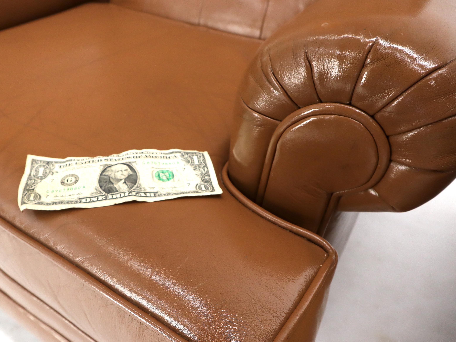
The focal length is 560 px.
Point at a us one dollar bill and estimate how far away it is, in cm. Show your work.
Location: (115, 178)
Edge pixels: (19, 188), (213, 172)
Size in pixels = √((213 - 19)² + (188 - 172)²) = 195 px
Physical size ≈ 15.3 cm
Distance = focal length × physical size / size in pixels = 560 × 15.3 / 195 = 43.9 cm
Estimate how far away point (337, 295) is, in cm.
59.8
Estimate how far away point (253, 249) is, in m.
0.388
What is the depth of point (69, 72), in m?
0.569
